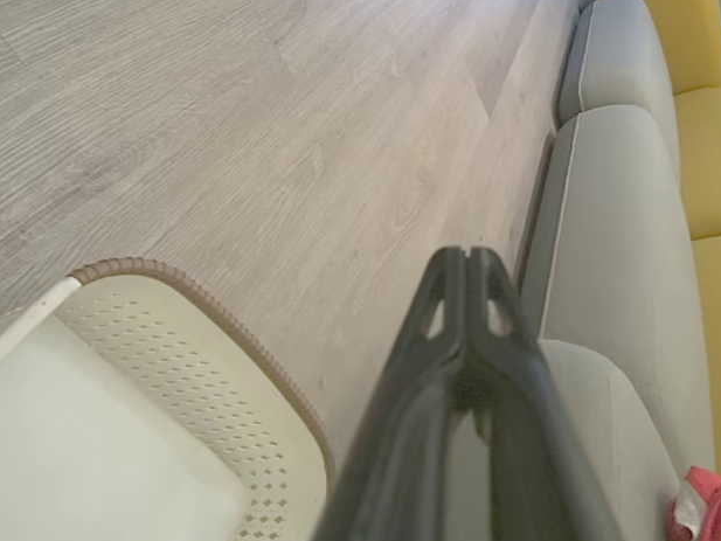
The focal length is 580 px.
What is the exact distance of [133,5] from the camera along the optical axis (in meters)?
0.616

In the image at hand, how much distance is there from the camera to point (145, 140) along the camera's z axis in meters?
0.612

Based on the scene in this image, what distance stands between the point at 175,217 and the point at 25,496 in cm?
27.7

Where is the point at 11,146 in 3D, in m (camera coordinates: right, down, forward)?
(-0.281, -0.103, 0.513)

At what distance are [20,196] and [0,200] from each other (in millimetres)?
14

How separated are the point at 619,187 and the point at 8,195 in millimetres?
1267

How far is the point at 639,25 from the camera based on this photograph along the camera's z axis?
2.124 metres

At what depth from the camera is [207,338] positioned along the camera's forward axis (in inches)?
18.55

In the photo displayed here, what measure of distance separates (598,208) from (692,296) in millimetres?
347

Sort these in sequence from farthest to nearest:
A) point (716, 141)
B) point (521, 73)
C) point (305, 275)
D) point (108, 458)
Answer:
point (716, 141) → point (521, 73) → point (305, 275) → point (108, 458)

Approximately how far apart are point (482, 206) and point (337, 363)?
62.4 cm

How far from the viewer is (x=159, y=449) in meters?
0.520

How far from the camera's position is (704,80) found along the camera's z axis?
2.579 m

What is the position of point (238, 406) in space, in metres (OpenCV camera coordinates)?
(-0.097, 0.110, 0.519)

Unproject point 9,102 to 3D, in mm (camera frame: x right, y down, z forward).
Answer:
(-287, -141, 515)

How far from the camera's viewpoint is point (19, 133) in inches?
20.43

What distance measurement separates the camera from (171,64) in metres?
0.644

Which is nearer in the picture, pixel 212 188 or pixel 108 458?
pixel 108 458

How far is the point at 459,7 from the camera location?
1362mm

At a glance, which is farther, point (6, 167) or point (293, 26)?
point (293, 26)

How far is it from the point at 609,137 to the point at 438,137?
71.8 cm

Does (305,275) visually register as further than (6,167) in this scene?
Yes

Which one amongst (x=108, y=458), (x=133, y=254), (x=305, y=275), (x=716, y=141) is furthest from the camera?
(x=716, y=141)
